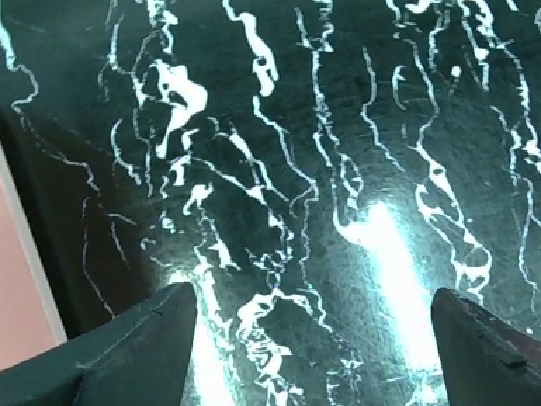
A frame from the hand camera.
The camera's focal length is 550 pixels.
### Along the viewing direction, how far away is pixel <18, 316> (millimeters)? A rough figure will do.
I'd say 304 mm.

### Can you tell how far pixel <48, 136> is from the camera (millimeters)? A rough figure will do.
I'd estimate 340 mm.

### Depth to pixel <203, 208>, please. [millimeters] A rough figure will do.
The camera is 340 mm from pixel <203, 208>.

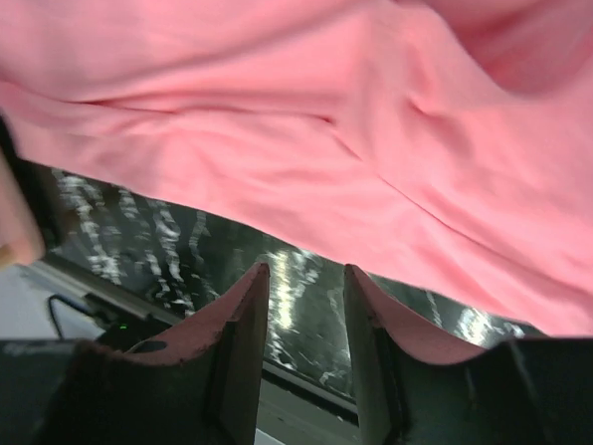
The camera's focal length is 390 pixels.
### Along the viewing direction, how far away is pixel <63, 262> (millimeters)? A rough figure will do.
I'd say 580 mm.

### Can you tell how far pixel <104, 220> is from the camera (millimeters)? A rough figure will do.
I'd estimate 448 mm.

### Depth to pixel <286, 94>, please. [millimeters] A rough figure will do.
The camera is 231 mm from pixel <286, 94>.

